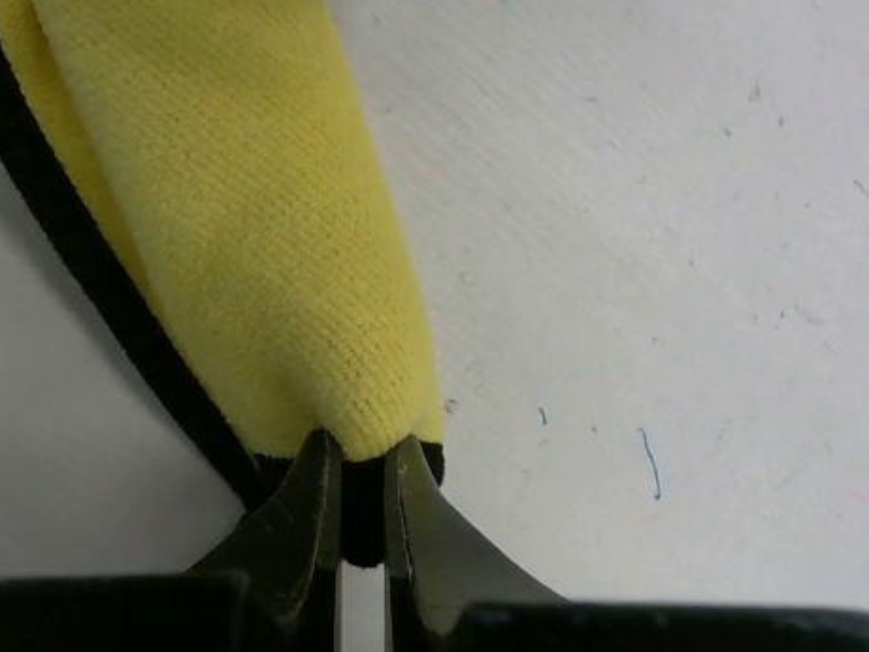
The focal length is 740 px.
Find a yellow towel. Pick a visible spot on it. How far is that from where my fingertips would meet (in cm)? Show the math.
Where the fingertips would meet: pixel (364, 453), depth ≈ 14.9 cm
Yellow towel: pixel (144, 49), depth ≈ 13.5 cm
Forward = object depth - fingertip depth = 13.5 - 14.9 = -1.4 cm
Right of the fingertips ≈ -4.0 cm
Down from the fingertips ≈ -7.6 cm
Total distance = √(forward² + right² + down²) = √((-1.4)² + (-4.0)² + (-7.6)²) = 8.7 cm
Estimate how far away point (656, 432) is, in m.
0.234
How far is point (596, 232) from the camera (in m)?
0.225
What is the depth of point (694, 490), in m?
0.240
